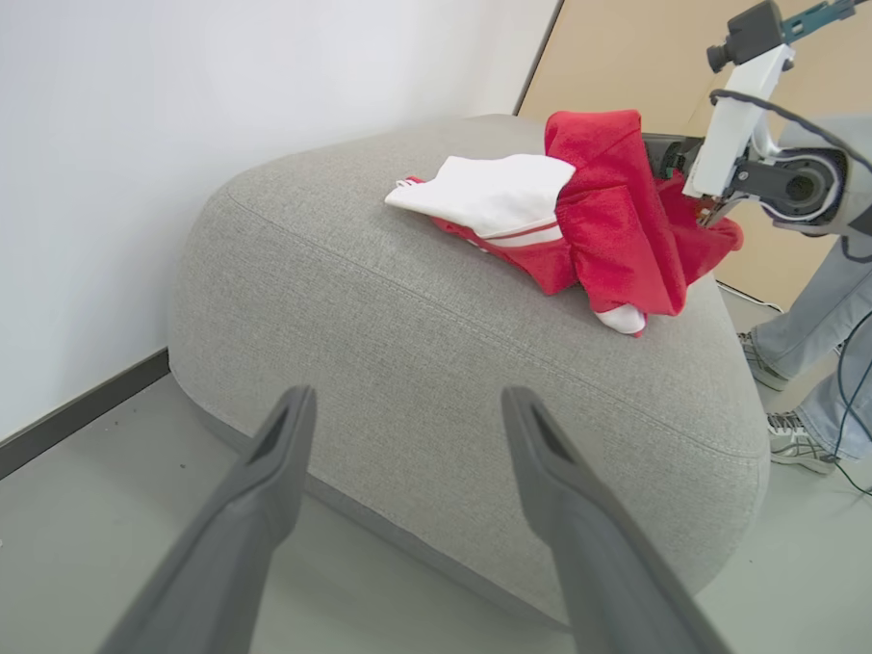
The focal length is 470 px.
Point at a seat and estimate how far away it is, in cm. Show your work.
Location: (427, 365)
Edge pixels: (238, 175), (745, 534)
Apparent span = √((745 - 238)² + (534 - 175)²) = 621 px
Physical span ≈ 51.0 cm
Depth = focal length × physical span / apparent span = 470 × 51.0 / 621 = 38.6 cm
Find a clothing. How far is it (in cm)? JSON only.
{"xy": [622, 222], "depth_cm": 33.0}
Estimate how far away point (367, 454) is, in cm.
40.5
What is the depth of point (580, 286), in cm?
39.0
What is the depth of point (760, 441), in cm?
35.6
